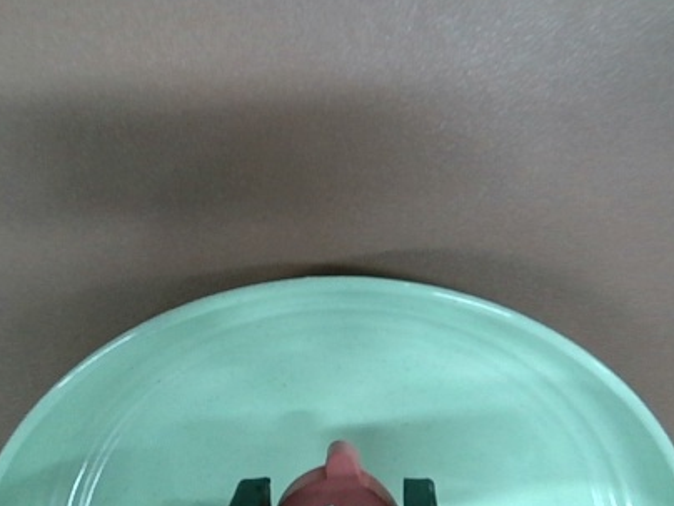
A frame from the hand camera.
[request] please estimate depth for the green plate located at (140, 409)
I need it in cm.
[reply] 17.7 centimetres
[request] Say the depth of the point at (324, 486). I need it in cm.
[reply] 14.6 centimetres
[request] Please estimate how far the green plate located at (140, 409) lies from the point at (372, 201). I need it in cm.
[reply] 8.4 centimetres
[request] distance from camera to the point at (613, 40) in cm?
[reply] 15.8 centimetres
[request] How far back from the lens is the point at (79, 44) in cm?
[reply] 16.1 centimetres
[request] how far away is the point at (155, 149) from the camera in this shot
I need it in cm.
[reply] 16.7 centimetres
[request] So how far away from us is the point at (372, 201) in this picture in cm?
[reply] 16.8 centimetres
